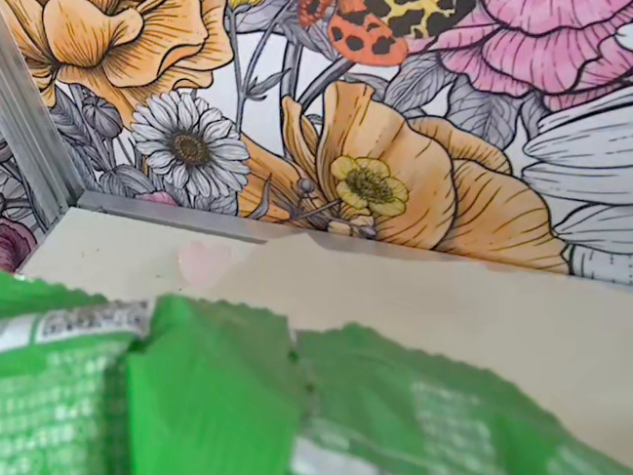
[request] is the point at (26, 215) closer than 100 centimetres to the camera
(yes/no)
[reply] Yes.
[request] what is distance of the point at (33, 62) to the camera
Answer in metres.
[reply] 0.625 metres.
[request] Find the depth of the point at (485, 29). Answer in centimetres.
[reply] 45.5 centimetres.
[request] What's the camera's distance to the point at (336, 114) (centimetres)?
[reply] 53.7 centimetres.
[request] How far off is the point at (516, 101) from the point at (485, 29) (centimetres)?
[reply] 5.1 centimetres.
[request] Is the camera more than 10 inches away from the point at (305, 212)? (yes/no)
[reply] Yes.
